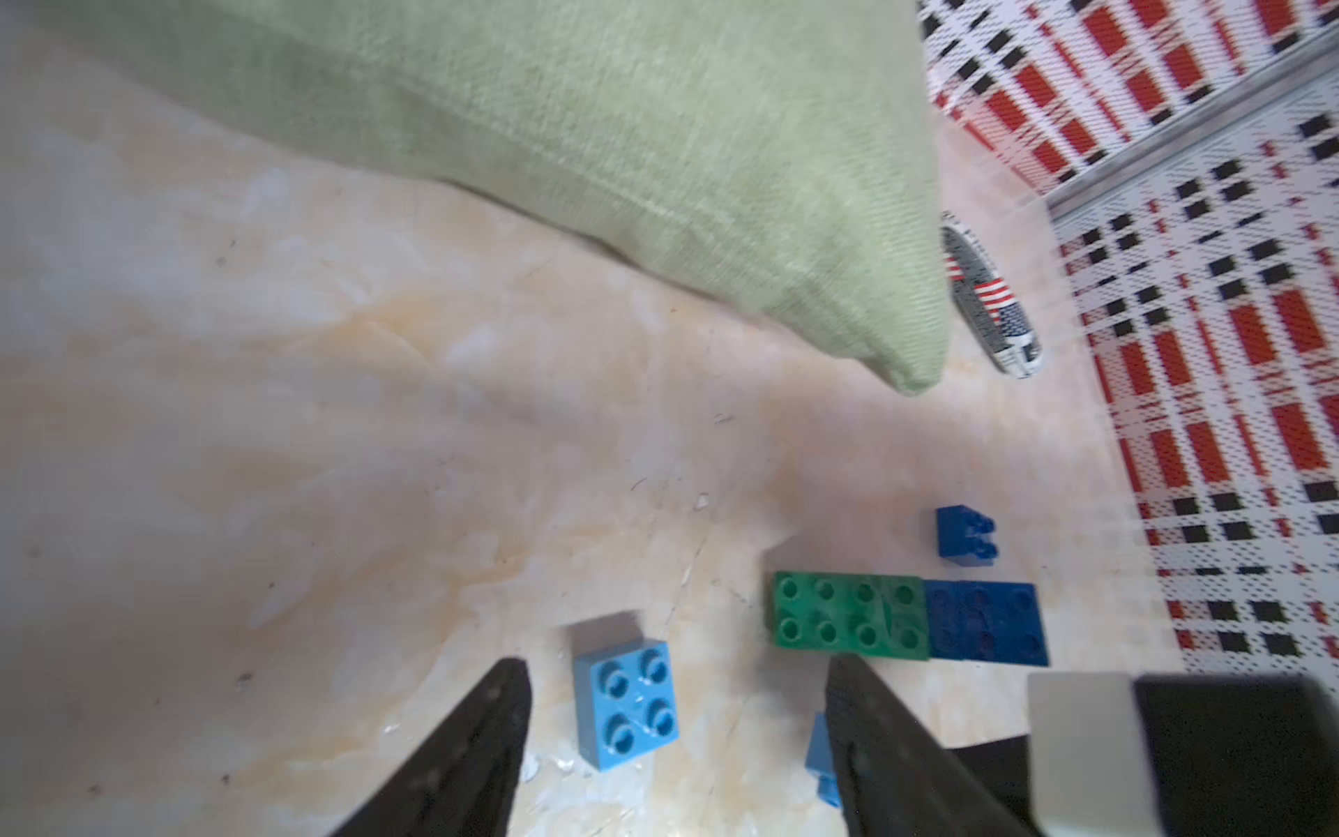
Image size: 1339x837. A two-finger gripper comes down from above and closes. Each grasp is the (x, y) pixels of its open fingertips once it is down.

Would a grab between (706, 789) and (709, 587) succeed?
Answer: No

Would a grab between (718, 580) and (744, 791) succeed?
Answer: No

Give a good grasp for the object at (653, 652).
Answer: [[548, 717], [679, 677]]

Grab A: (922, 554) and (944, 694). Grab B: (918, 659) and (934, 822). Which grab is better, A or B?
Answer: A

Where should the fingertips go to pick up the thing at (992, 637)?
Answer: [[881, 552], [894, 686]]

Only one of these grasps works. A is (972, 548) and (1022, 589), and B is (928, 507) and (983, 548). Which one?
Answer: B

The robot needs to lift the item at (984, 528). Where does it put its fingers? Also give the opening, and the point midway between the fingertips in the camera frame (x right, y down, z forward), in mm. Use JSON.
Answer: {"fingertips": [[921, 506], [990, 573]], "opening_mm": 80, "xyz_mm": [191, 81, 320]}

